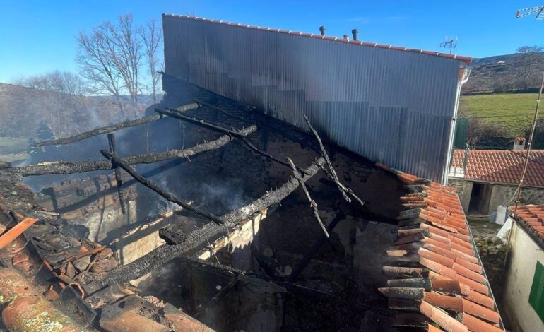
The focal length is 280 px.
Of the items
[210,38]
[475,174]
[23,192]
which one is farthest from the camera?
[475,174]

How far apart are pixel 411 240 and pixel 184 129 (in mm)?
11090

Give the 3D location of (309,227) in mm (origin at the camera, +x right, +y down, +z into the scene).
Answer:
(1337, 2161, 9883)

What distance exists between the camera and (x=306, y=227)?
32.5 feet

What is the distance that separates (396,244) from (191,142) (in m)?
10.7

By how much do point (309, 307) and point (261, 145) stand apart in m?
5.75

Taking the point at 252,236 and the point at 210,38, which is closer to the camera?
the point at 252,236

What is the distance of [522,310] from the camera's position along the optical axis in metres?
7.18

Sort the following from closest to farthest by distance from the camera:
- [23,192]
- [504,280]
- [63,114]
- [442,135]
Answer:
1. [23,192]
2. [442,135]
3. [504,280]
4. [63,114]

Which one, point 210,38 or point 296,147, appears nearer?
point 296,147

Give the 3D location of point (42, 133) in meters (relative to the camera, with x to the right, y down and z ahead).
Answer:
(-19.53, -2.79, 23.73)

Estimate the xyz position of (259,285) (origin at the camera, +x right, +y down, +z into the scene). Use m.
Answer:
(-0.31, 3.05, 7.11)

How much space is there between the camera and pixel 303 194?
989cm

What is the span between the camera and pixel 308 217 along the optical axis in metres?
9.88

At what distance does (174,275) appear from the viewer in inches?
309

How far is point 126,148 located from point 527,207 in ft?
56.3

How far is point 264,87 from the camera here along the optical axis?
10438 mm

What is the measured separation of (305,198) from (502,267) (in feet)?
21.5

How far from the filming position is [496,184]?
52.2 feet

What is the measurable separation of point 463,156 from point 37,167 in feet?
65.2

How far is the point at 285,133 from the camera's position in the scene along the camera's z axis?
32.6 feet

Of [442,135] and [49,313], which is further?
[442,135]

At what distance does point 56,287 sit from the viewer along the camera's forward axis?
2770 mm
